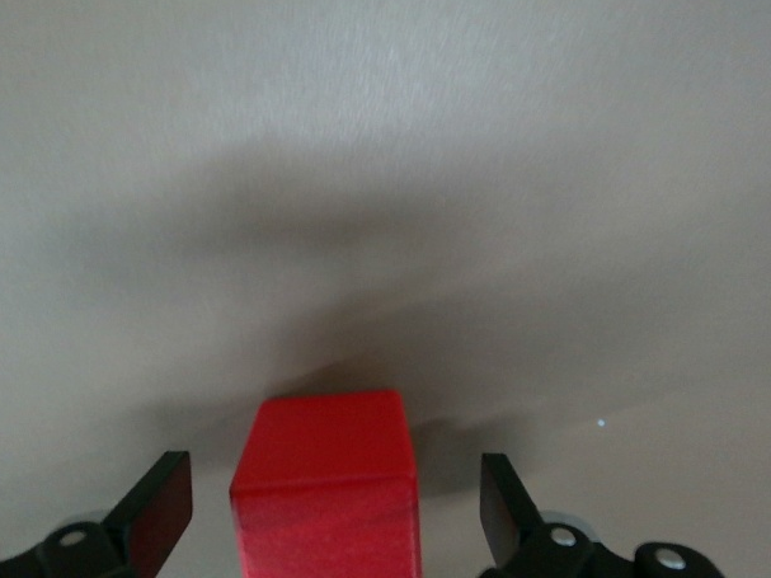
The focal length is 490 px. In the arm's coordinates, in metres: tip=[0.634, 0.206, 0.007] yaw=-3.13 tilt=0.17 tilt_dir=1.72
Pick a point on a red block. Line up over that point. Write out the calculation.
Red block: pixel (324, 483)
Where the gripper would land: (337, 464)
Offset right in the picture: about -0.002 m
Offset up in the picture: about 0.020 m, ignoring height (the point only appears below the landing spot because of the viewpoint)
Picture right, in the arm's axes = (cos(yaw), sin(yaw)) = (cos(-3.13), sin(-3.13)) = (-1.000, -0.012)
Picture up, in the arm's axes = (-sin(yaw), cos(yaw)) = (0.012, -1.000)
Move = offset right * picture right + offset up * picture up = -0.002 * (-1.000, -0.012) + 0.020 * (0.012, -1.000) = (0.002, -0.020) m
New position = tip + move = (0.634, 0.206) + (0.002, -0.020) = (0.636, 0.186) m
Distance to move = sqrt(0.002^2 + (-0.020)^2) = 0.02010 m
Lined up before moving (within 0.02 m)? 0.02010 >= 0.02, so no
